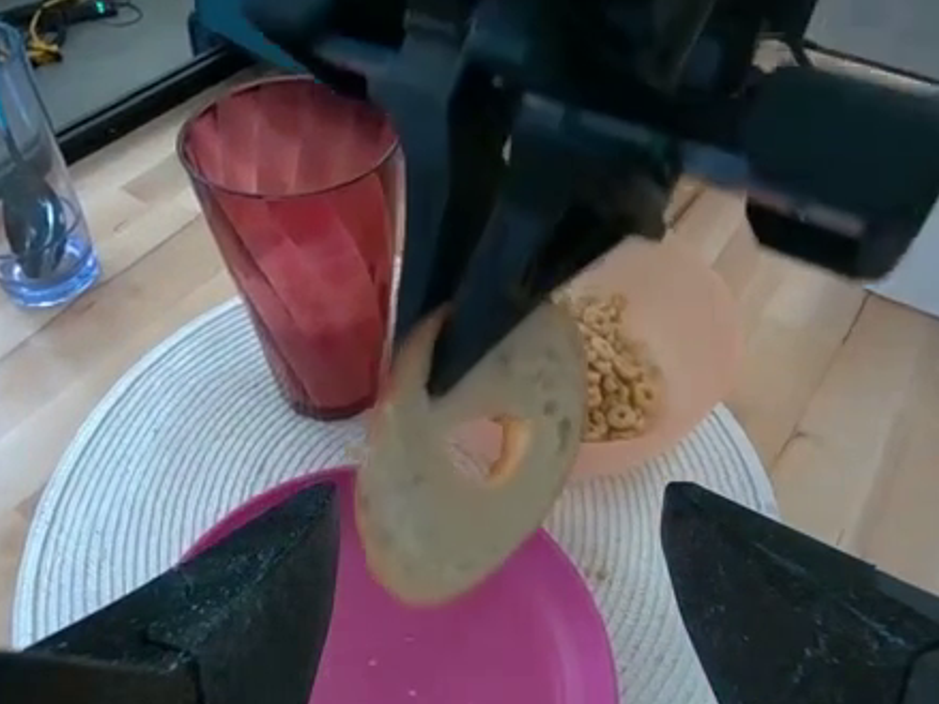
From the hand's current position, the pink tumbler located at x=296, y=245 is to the left.
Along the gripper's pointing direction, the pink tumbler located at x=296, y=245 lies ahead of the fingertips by 180 millimeters.
